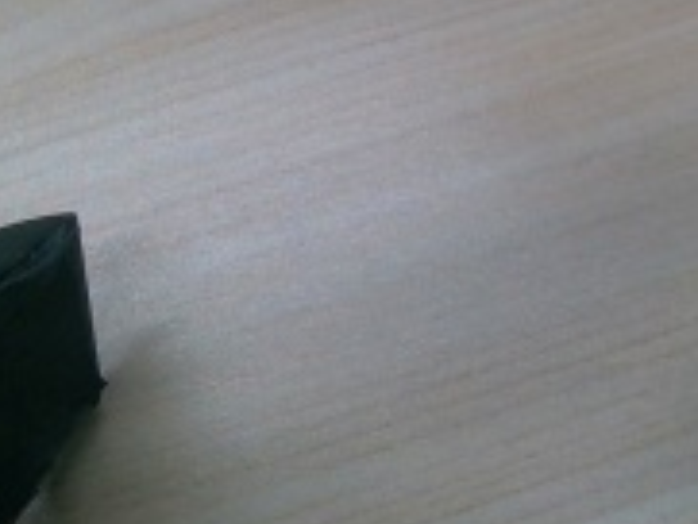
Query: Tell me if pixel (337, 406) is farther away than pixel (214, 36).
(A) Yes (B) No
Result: B
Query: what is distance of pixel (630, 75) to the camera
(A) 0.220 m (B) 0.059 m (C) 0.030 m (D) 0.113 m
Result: D
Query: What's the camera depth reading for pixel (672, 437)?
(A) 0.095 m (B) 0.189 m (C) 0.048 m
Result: A
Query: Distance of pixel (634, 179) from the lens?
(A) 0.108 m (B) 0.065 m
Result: A
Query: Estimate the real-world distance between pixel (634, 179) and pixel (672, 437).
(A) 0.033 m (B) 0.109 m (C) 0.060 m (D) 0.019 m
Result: A
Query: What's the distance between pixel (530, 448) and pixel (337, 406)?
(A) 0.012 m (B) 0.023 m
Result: B
